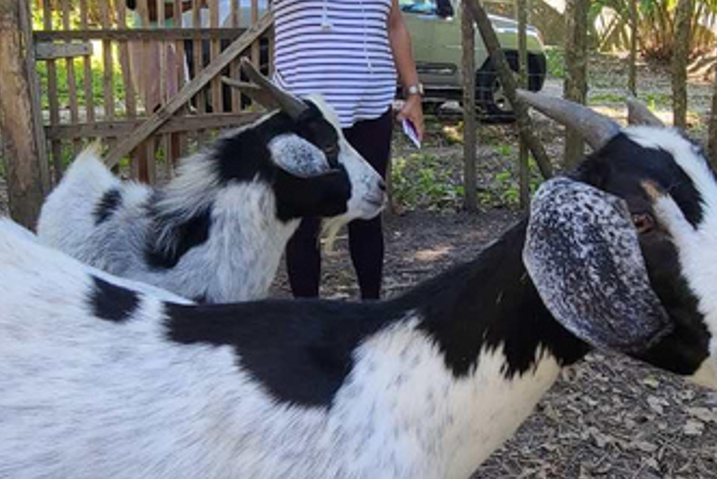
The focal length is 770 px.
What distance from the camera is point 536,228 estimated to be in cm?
143

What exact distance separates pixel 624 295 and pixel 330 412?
58 cm

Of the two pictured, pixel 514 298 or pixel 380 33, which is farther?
pixel 380 33

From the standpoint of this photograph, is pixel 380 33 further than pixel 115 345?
Yes

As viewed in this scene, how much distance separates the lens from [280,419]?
5.01ft

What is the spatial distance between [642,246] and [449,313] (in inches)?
15.2

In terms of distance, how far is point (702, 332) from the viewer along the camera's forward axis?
1421 millimetres

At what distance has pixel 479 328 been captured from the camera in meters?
1.58

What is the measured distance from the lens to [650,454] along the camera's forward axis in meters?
3.33

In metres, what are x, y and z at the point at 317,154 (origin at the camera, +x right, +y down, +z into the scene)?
(-0.16, -0.32, 2.84)

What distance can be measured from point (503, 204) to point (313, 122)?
3.99m

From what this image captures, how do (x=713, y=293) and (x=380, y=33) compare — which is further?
(x=380, y=33)

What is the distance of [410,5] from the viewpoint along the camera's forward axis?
10058 mm

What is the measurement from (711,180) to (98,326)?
1.27 metres

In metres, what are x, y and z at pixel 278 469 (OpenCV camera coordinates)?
(-0.16, 0.43, 1.49)

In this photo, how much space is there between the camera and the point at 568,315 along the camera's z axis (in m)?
1.40

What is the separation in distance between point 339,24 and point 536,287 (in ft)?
6.60

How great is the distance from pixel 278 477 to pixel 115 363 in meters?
0.41

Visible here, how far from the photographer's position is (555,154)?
8.66 m

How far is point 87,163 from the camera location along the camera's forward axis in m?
3.19

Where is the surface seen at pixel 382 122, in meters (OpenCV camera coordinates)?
(0.09, -0.53, 3.47)
